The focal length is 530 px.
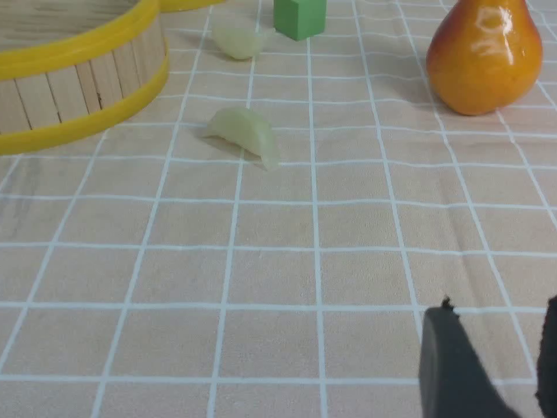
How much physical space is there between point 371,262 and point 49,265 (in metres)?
0.179

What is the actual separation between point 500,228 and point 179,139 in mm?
225

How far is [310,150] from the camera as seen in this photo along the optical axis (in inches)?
14.81

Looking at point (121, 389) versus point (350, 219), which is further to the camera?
point (350, 219)

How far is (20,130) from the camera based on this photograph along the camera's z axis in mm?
359

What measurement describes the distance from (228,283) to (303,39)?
0.302 metres

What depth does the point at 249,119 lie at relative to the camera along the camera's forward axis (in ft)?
1.172

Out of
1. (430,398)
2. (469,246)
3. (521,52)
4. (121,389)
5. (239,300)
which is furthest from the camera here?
(521,52)

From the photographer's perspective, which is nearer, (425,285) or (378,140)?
(425,285)

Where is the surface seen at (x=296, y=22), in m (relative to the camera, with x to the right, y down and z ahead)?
(0.017, -0.171, 0.488)

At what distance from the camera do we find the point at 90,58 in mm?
355

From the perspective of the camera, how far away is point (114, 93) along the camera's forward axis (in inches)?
15.11

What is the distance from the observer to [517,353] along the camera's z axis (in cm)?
25.4

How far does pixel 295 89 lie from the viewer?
438mm

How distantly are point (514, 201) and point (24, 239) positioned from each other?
30.0cm

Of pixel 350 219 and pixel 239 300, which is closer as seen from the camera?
pixel 239 300

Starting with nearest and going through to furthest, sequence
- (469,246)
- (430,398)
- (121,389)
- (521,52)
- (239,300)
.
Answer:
(430,398)
(121,389)
(239,300)
(469,246)
(521,52)

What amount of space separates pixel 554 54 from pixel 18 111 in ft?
1.493

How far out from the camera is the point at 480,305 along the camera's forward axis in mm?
275

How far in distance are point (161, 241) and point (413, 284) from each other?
145mm

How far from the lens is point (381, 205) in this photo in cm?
33.3

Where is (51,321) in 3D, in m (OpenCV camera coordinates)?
(-0.113, 0.056, 0.266)

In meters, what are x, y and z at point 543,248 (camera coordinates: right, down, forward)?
(0.156, 0.023, 0.306)
